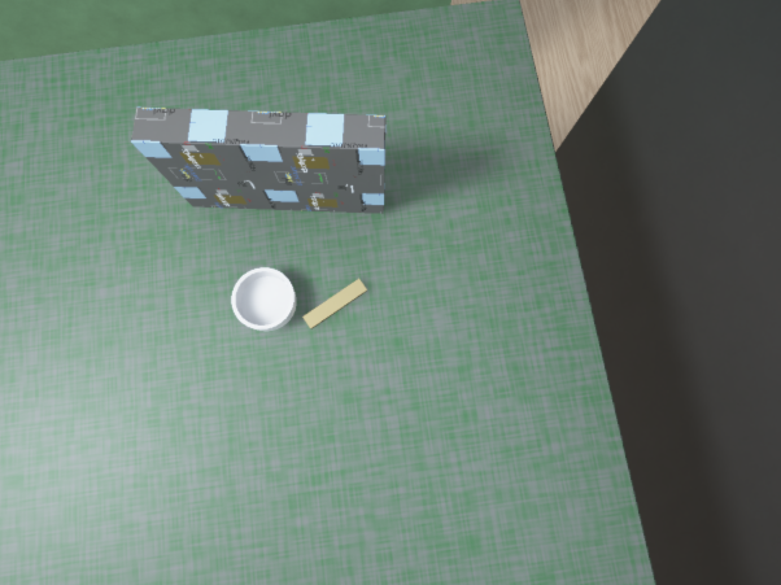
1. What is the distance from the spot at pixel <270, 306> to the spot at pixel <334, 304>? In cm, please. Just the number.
6.7
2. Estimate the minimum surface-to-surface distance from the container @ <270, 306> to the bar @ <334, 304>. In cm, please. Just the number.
1.1
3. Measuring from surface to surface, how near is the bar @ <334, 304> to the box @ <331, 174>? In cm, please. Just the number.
7.5
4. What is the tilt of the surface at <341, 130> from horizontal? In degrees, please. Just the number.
0
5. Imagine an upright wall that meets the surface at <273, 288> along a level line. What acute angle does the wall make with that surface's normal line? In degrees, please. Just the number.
0
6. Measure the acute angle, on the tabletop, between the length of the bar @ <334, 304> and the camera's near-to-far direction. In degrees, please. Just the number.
50
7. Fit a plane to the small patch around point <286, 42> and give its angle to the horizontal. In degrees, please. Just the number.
0
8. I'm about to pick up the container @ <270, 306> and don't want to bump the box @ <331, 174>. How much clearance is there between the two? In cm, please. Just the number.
7.2
